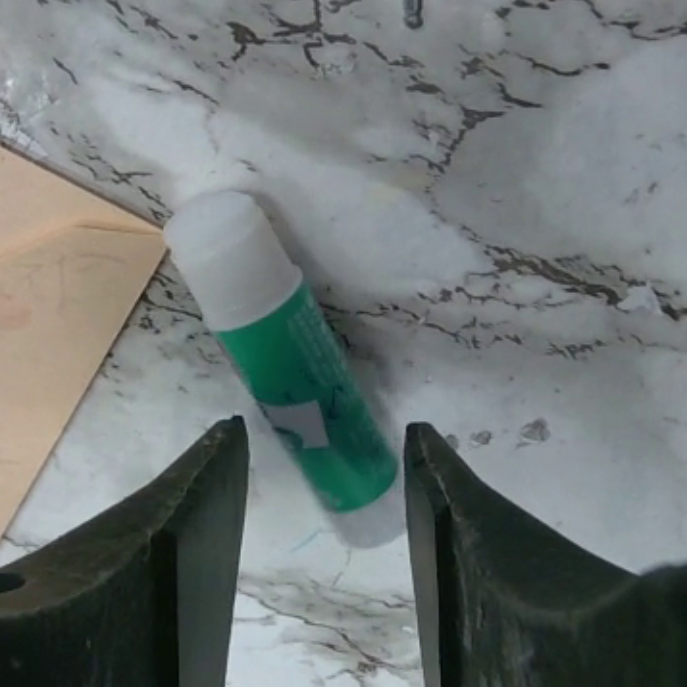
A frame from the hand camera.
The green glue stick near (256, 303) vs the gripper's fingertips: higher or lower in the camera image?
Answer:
In the camera image, the green glue stick near (256, 303) appears higher than the gripper's fingertips.
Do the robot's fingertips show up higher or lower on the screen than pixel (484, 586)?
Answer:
In the picture, the robot's fingertips appear higher than pixel (484, 586).
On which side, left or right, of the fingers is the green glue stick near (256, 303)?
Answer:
Left!
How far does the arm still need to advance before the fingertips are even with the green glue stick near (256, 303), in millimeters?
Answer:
Close to 5 millimeters.
